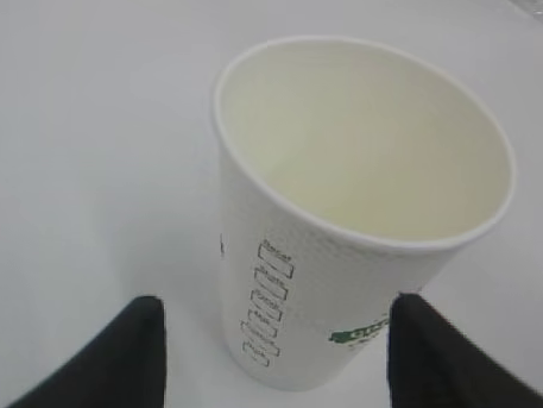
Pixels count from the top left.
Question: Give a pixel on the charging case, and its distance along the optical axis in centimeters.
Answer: This photo doesn't show any charging case.

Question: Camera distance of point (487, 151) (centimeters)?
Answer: Around 17.4 centimetres

